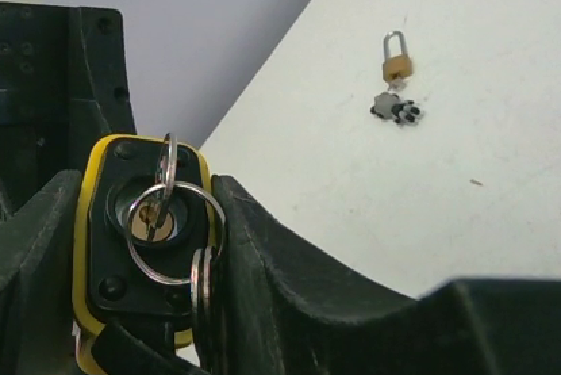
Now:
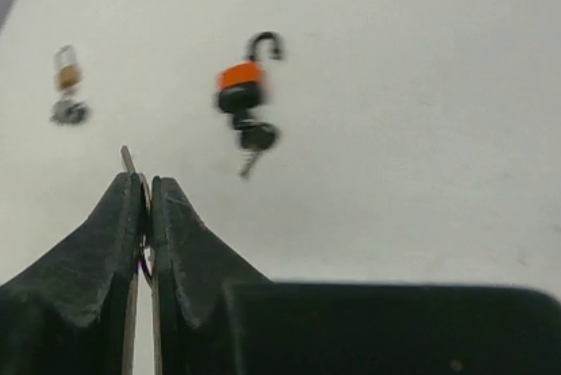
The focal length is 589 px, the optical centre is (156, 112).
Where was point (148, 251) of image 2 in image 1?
on the gripper
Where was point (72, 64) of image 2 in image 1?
[403, 54]
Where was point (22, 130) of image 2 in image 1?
[328, 114]
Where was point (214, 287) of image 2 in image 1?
on the gripper
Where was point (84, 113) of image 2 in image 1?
[416, 114]
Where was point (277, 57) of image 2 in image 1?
out of view
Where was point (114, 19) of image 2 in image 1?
[471, 12]
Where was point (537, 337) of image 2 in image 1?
on the gripper
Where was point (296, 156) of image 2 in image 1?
out of view
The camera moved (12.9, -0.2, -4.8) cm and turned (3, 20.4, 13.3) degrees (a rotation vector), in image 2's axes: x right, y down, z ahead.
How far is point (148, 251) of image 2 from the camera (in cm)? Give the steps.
Same point in image 1: it moves with the camera, so can't triangulate
Estimated depth ≈ 9.8 cm
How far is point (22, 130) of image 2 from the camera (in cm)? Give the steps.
Same point in image 1: (328, 114)
Lens distortion: small
Corrected for the turn = (328, 114) rotated by (-3, -20.4, -13.3) degrees = (115, 130)
Disparity in x = 115 − 22 = 93 px
Pixels from centre = 115 − 156 = -41 px
Depth = (focal length × move right − pixels from centre × move ahead) / disparity = (589 × 12.9 − (-41) × (-4.8)) / 93 = (7598.1 − 196.8) / 93 = 7401.3 / 93 = 79.6 cm
